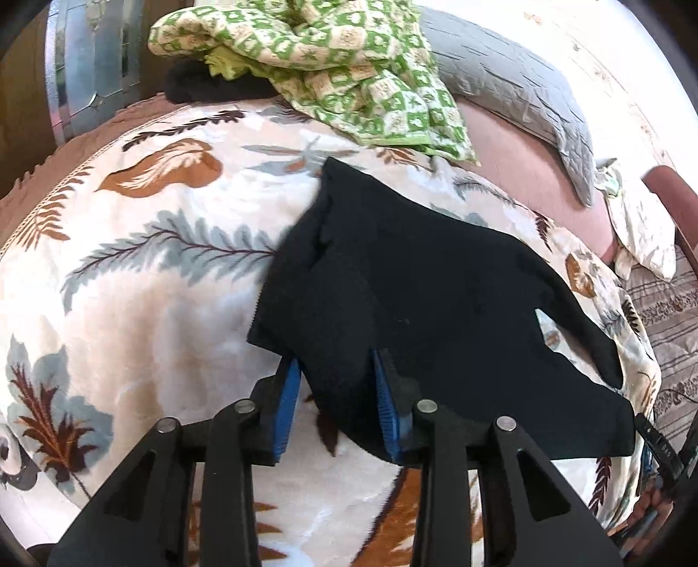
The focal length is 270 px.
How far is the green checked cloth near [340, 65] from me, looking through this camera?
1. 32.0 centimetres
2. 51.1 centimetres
1.
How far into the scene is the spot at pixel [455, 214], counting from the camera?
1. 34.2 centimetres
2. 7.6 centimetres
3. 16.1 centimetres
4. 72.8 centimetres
1.
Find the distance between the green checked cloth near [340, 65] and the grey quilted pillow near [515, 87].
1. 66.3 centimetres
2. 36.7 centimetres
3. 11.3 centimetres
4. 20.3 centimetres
2.
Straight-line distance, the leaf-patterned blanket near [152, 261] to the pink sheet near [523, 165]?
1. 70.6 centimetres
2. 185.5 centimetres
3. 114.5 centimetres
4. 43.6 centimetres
1.
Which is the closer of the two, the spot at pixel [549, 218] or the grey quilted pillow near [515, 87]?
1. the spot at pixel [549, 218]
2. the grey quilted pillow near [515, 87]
2.
